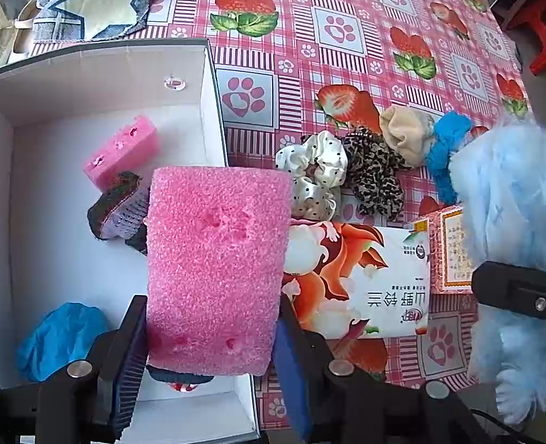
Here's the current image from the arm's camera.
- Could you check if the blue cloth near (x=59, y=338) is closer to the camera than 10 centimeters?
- no
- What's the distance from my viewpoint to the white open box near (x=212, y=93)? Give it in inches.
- 9.1 inches
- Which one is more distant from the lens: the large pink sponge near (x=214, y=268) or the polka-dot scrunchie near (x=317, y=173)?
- the polka-dot scrunchie
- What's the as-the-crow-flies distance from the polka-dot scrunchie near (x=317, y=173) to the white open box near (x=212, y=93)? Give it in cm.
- 11.5 centimeters
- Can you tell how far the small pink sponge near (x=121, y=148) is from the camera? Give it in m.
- 0.244 meters
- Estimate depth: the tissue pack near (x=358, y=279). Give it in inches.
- 10.0 inches
